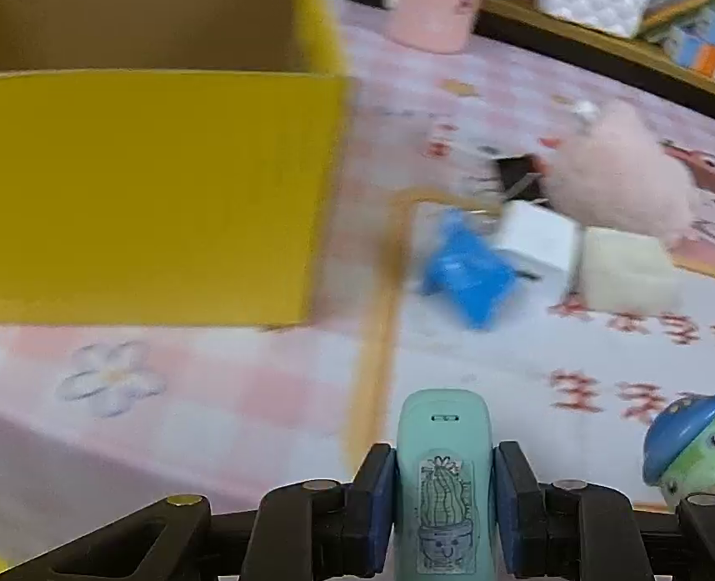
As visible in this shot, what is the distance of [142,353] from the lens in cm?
25.1

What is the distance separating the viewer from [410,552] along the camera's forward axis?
115 mm

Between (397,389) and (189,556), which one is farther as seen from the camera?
(397,389)

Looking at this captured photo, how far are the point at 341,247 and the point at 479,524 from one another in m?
0.222

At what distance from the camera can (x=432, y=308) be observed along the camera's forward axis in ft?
0.992

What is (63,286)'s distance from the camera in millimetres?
237

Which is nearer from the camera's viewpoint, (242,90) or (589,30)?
(242,90)

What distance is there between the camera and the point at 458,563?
11.2 cm

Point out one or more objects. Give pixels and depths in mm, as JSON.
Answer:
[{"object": "slim teal case", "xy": [444, 483], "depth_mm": 121}, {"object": "pink checked table", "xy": [248, 392], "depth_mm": 247}, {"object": "open yellow box", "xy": [73, 200], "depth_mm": 211}]

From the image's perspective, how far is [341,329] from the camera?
0.281 m

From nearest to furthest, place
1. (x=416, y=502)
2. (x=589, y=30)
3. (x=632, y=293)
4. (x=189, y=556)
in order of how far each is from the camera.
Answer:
(x=189, y=556) → (x=416, y=502) → (x=632, y=293) → (x=589, y=30)

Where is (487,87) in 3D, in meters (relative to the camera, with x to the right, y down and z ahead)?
(0.114, -0.186, 0.536)

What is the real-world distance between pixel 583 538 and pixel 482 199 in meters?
0.324

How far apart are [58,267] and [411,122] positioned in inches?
11.56

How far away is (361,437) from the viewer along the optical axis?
240mm

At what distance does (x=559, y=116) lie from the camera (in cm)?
51.9

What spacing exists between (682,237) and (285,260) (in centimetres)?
27.2

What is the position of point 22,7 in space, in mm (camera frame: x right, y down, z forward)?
(-226, -182, 335)
